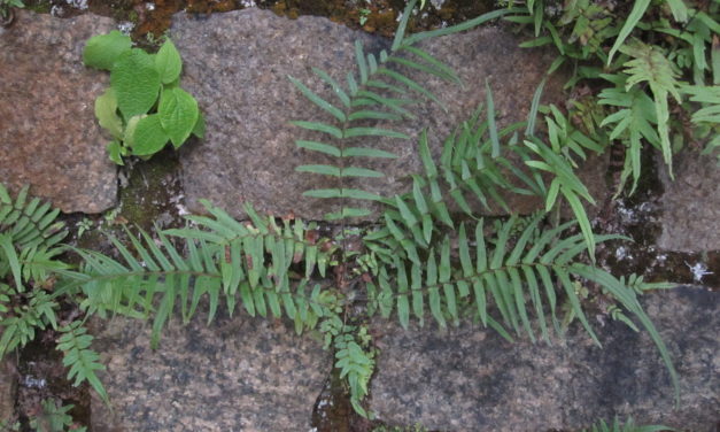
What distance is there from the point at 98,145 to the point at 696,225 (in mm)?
2056

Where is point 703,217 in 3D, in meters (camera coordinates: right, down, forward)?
(1.20, 0.01, 2.16)

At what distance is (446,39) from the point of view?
2.09 metres

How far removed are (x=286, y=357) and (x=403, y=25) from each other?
1175 mm

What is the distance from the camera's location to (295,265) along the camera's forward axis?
211 cm

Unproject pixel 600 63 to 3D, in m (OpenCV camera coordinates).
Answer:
(0.79, -0.50, 2.05)

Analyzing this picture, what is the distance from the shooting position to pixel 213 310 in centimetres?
191

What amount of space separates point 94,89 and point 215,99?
1.27 feet

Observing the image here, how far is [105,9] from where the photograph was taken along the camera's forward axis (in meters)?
2.03

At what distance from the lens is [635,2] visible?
1.81 m

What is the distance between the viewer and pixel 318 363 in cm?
216

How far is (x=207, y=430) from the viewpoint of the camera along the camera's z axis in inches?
83.9

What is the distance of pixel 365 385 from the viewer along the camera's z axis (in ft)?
7.00

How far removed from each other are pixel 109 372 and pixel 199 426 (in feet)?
1.16

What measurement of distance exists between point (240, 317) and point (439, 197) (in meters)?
0.79

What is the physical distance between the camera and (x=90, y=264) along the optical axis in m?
1.97

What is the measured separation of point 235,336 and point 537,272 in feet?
3.51

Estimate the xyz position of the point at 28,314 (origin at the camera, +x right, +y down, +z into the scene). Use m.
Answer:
(-1.07, 0.32, 2.00)
